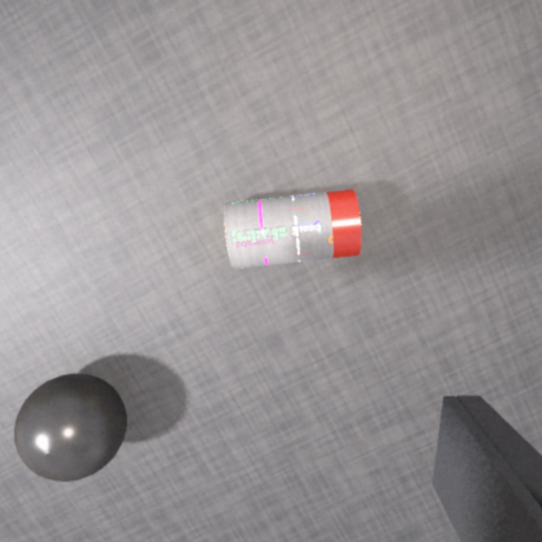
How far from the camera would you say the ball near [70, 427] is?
roughly 17.7 centimetres

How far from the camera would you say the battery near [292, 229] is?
roughly 17.4 centimetres

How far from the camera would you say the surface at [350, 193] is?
roughly 17.9 centimetres

